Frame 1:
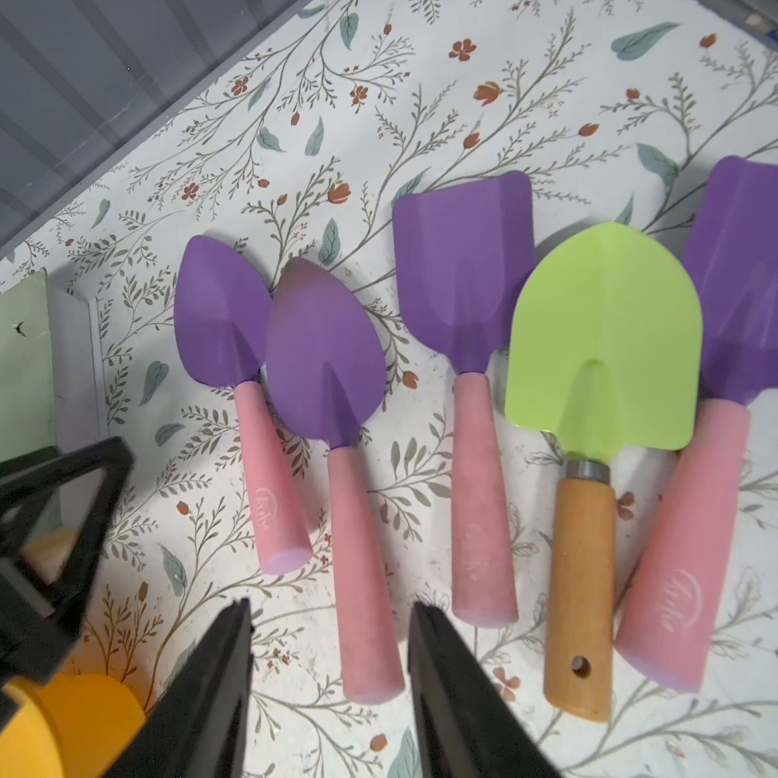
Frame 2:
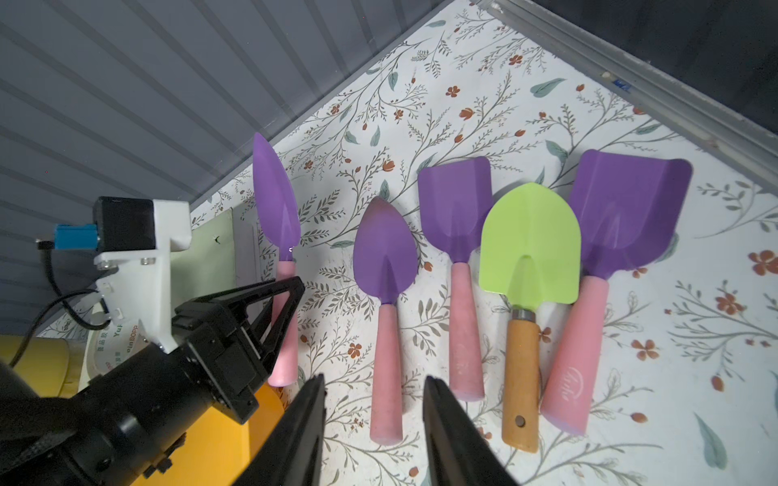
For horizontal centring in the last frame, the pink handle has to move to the left.
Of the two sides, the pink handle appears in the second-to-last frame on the right.
